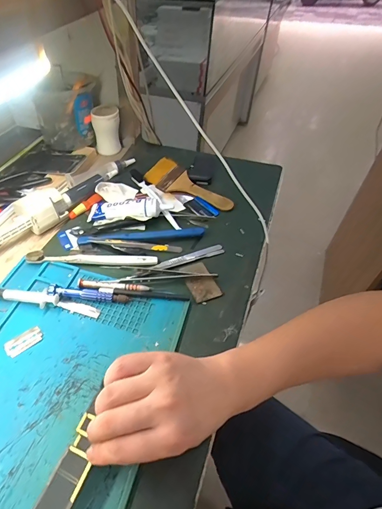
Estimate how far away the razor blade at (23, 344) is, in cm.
37.7
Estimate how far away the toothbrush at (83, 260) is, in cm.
45.2
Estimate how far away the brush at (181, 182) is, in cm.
55.6
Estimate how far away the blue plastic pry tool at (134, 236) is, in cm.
47.5
